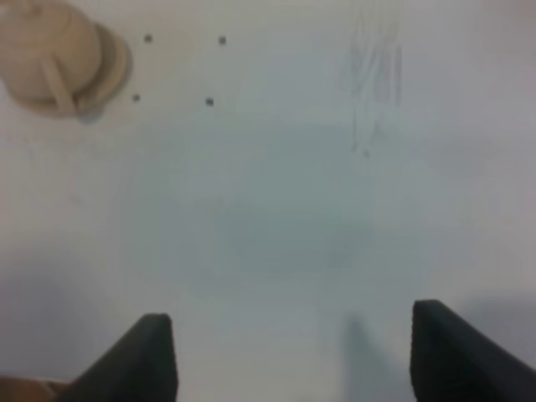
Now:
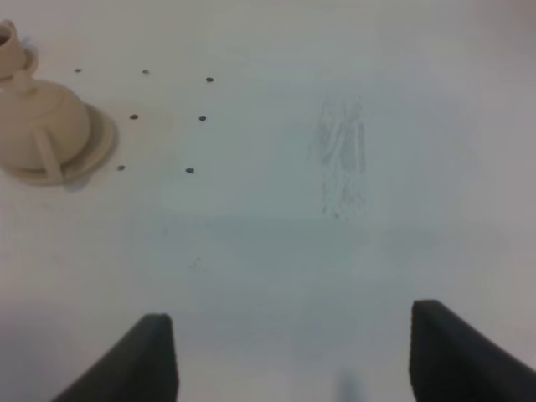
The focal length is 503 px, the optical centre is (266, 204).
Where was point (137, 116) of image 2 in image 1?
[152, 37]
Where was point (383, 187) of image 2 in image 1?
[420, 118]
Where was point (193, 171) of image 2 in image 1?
[212, 102]
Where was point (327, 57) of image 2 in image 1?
out of view
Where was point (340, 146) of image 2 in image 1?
[374, 71]
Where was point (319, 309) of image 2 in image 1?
[346, 252]
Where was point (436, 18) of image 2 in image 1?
out of view
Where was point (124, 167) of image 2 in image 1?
[139, 96]
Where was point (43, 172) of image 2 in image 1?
[55, 102]
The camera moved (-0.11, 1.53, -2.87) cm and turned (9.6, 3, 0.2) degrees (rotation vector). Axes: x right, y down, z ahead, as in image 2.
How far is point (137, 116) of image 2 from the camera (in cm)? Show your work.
In image 1: (152, 37)
Lens distortion: small
Without the rotation = (152, 37) rotated by (-9.6, -3, -0.2) degrees = (129, 125)
Shift in y = 125 - 116 = 9 px, too small to triangulate
Estimated depth ~ 52.7 cm
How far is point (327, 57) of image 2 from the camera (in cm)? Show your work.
In image 1: out of view, so can't triangulate
Estimated depth ~ 57.9 cm
